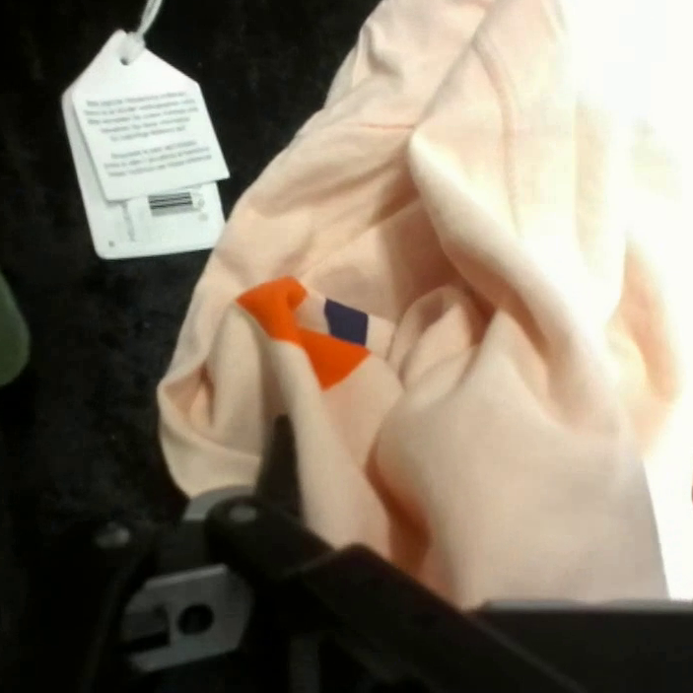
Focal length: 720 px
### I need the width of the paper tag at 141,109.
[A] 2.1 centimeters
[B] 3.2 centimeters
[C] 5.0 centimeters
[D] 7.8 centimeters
B

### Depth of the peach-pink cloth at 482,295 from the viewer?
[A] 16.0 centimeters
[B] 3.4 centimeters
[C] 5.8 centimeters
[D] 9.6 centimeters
A

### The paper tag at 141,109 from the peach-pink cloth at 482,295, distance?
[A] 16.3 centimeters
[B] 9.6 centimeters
B

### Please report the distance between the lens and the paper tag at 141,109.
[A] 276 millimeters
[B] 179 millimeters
B

